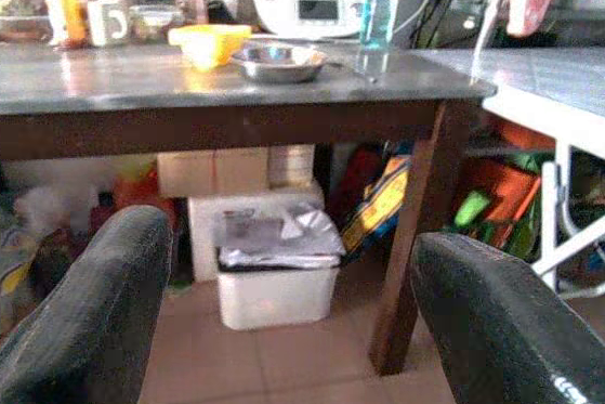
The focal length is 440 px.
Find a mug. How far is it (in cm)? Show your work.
Location: (107, 18)
Endpoints: (90, 24), (126, 18)
Apparent size = √((126 − 90)² + (24 − 18)²) = 36 px
Actual size ≈ 7.1 cm
Distance = focal length × actual size / apparent size = 440 × 7.1 / 36 = 86.8 cm
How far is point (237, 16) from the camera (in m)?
1.138
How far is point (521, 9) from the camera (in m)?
0.905
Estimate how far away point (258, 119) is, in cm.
64.7
